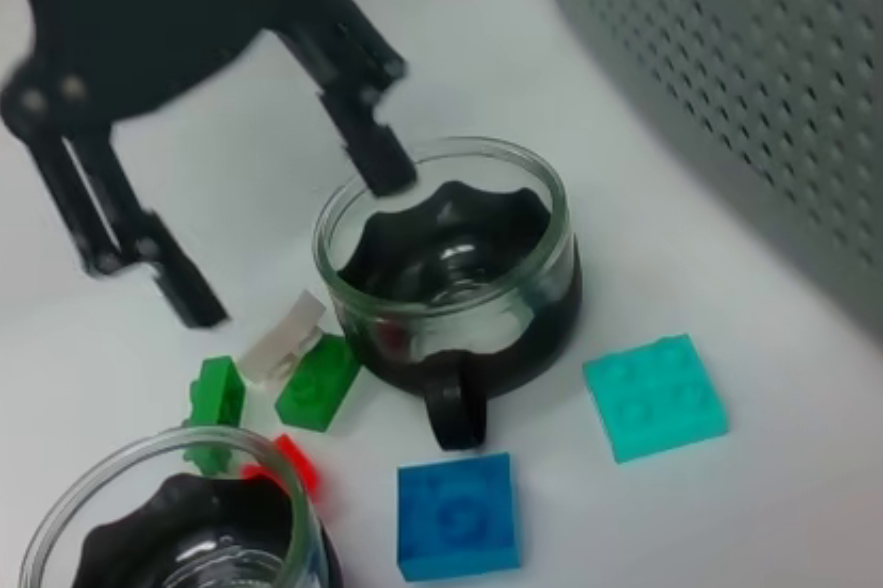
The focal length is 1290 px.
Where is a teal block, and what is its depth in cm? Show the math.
Position in the image: (655, 399)
Endpoints: (603, 416), (708, 381)
Apparent size = sqrt((708 - 603)^2 + (416 - 381)^2) = 111 px
Actual size ≈ 3.1 cm
Depth = focal length * actual size / apparent size = 1290 * 3.1 / 111 = 36.0 cm
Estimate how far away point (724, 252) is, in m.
0.408
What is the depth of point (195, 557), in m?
0.362
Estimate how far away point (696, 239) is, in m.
0.416
